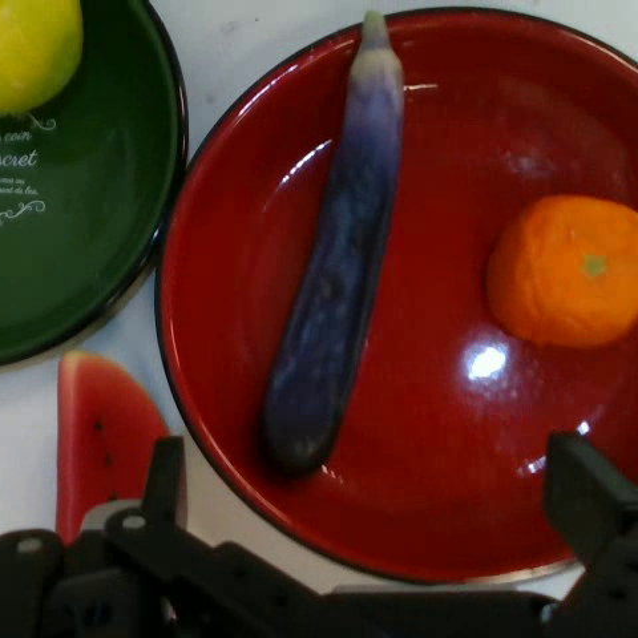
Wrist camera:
the eggplant z distance from camera:
342 millimeters
longest extent of the eggplant:
186 millimeters
the eggplant width (real):
30 millimeters
